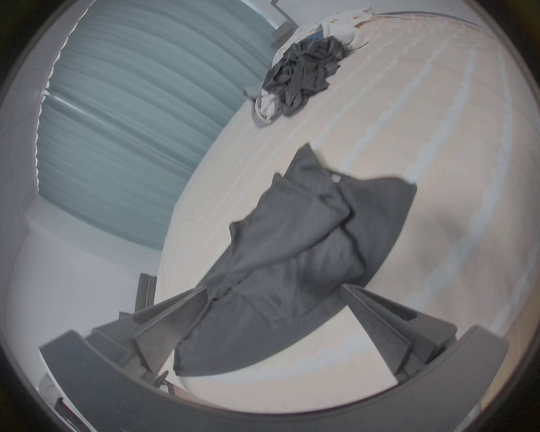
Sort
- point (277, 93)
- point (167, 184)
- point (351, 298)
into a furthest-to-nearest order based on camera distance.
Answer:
point (167, 184) → point (277, 93) → point (351, 298)

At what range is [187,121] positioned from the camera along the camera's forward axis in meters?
1.164

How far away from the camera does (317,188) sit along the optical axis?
0.162 m

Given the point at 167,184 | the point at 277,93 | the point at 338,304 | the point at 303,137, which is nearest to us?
the point at 338,304

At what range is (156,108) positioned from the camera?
96.1cm

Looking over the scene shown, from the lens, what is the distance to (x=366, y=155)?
147mm

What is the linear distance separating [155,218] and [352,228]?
2351 mm

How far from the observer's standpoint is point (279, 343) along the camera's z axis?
0.128 metres

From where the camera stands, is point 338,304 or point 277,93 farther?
point 277,93

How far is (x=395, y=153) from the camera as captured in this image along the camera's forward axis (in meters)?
0.121

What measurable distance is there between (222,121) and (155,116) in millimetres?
679

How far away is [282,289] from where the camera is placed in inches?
5.87

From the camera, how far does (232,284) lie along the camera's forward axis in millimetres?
211

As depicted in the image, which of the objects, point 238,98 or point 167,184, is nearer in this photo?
point 238,98

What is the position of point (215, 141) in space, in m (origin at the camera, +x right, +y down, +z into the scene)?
(-0.436, -0.592, 1.045)

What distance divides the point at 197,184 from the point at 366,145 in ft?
2.856

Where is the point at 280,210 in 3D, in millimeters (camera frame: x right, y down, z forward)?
(14, -8, 191)

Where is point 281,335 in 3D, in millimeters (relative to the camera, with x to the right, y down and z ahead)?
(12, 127, 130)

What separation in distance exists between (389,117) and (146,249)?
2.969m

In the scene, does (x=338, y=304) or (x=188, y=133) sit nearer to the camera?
(x=338, y=304)

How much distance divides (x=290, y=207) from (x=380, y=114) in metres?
0.184

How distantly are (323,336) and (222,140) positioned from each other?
990 mm

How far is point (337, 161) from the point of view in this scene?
176 mm
